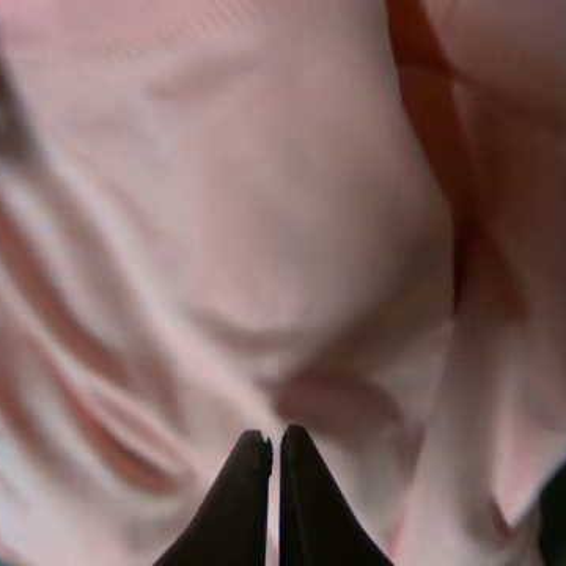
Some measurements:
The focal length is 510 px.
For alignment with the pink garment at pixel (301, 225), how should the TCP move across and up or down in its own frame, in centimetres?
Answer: Move 0.6 centimetres to the right and 3.3 centimetres up.
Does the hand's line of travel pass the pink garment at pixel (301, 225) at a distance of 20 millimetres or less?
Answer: Nope.
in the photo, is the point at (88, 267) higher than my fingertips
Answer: Yep.
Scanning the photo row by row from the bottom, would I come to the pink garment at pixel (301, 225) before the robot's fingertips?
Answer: Nope.
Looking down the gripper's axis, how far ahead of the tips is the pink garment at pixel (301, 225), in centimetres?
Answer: It's 4.3 centimetres.
